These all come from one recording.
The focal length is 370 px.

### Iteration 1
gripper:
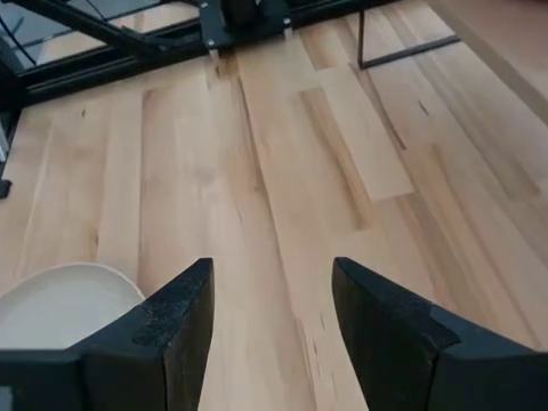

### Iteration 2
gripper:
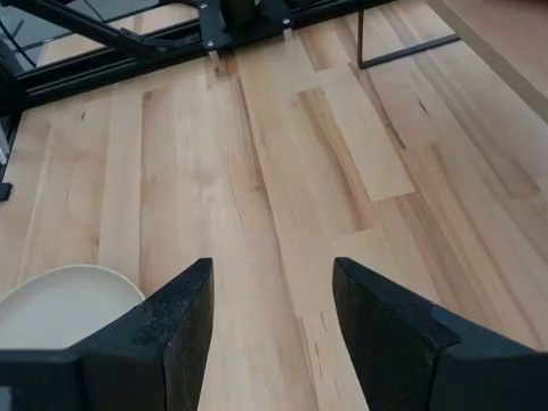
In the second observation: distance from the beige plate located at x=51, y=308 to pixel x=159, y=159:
19.7 centimeters.
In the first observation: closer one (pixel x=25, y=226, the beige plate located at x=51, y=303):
The beige plate located at x=51, y=303.
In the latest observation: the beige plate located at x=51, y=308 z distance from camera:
34.0 centimeters.
